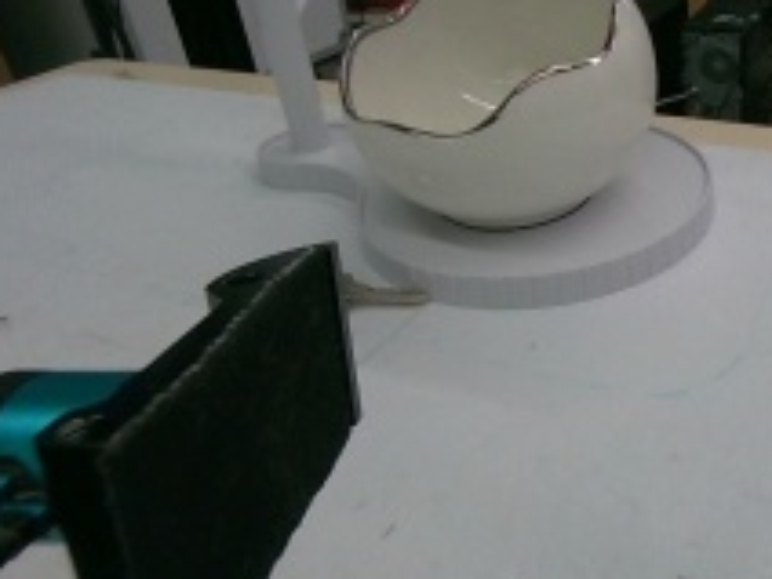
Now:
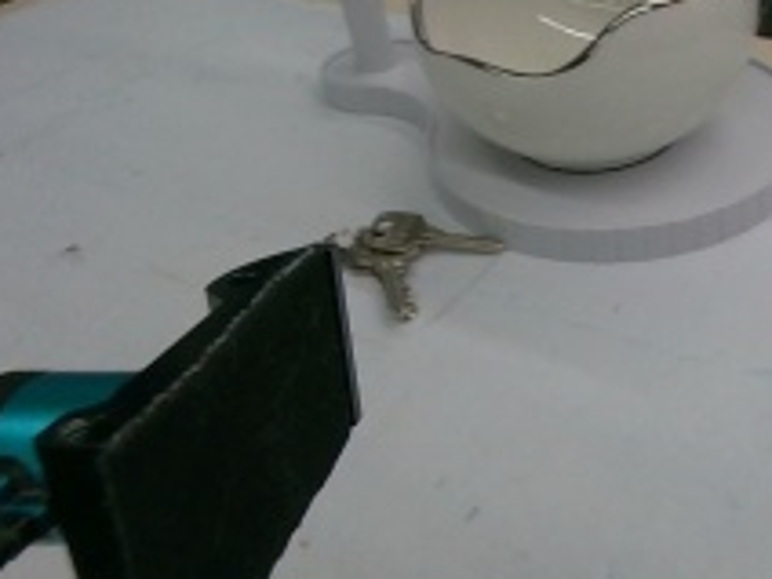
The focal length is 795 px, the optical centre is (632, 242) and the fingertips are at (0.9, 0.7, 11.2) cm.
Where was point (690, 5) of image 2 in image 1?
[590, 71]
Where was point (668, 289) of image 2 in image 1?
[581, 329]
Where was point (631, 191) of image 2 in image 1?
[547, 243]
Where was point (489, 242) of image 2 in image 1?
[414, 294]
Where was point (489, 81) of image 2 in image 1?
[411, 143]
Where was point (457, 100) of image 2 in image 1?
[384, 166]
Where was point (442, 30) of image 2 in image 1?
[369, 102]
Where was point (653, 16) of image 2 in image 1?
[556, 80]
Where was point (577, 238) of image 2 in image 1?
[496, 286]
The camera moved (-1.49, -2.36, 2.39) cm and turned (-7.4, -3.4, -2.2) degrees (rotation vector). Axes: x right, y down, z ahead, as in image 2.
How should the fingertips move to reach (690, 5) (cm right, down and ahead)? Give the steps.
In image 1: (590, 71)
Lens distortion: small
Without the rotation = (590, 71) rotated by (7.4, 3.4, 2.2) degrees = (645, -41)
Shift in y = -41 - 5 = -46 px
Pixels from centre = -41 - 242 = -283 px
Depth = (focal length * move down - pixels from centre * move ahead) / shift = (795 * (-2.36) - (-283) * 2.39) / (-46) = (-1876.2 - (-676.37)) / (-46) = -1199.83 / (-46) = 26.1 cm
Right of the camera = (x - centre x) * depth / focal length = (690 - 632) * 26.1 / 795 = 1.9 cm
Down from the camera = (y - centre y) * depth / focal length = (5 - 242) * 26.1 / 795 = -7.8 cm
From the fingertips = (right, down, depth) - fingertips = (1.9, -7.8, 26.1) - (0.9, 0.7, 11.2) = (1.0, -8.5, 14.9) cm
Between the fingers? no
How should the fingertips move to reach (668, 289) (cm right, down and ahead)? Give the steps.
In image 1: (581, 329)
Lens distortion: small
Without the rotation = (581, 329) rotated by (7.4, 3.4, 2.2) degrees = (627, 225)
Shift in y = 225 - 289 = -64 px
Pixels from centre = 225 - 242 = -17 px
Depth = (focal length * move down - pixels from centre * move ahead) / shift = (795 * (-2.36) - (-17) * 2.39) / (-64) = (-1876.2 - (-40.63)) / (-64) = -1835.57 / (-64) = 28.7 cm
Right of the camera = (x - centre x) * depth / focal length = (668 - 632) * 28.7 / 795 = 1.3 cm
Down from the camera = (y - centre y) * depth / focal length = (289 - 242) * 28.7 / 795 = 1.7 cm
From the fingertips = (right, down, depth) - fingertips = (1.3, 1.7, 28.7) - (0.9, 0.7, 11.2) = (0.4, 1.0, 17.5) cm
Between the fingers? no
